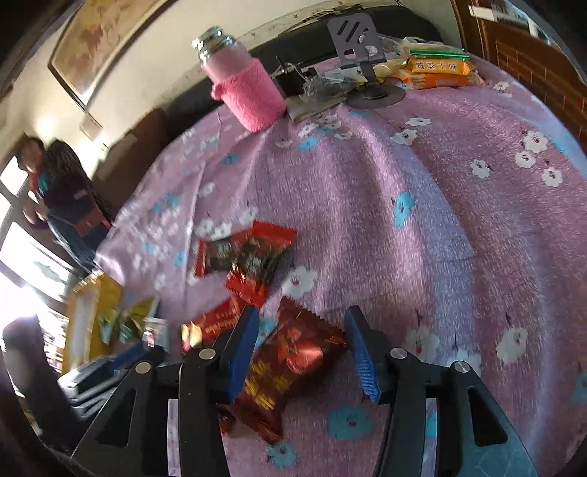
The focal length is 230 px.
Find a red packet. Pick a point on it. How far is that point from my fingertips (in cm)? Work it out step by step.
Where the fingertips would meet: pixel (301, 314), depth ≈ 12.9 cm
Red packet: pixel (249, 279), depth ≈ 15.4 cm
Ahead = object depth - fingertip depth = 15.4 - 12.9 = 2.5 cm
Right of the fingertips ≈ -3.6 cm
Down from the fingertips ≈ -1.8 cm
Distance = √(ahead² + right² + down²) = √(2.5² + (-3.6)² + (-1.8)²) = 4.7 cm
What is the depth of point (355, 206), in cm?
15.5
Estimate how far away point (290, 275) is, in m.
0.154
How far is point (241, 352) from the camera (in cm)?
8.4
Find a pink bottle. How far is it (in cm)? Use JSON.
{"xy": [241, 82], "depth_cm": 22.9}
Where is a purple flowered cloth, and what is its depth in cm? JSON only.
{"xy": [437, 211], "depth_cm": 12.0}
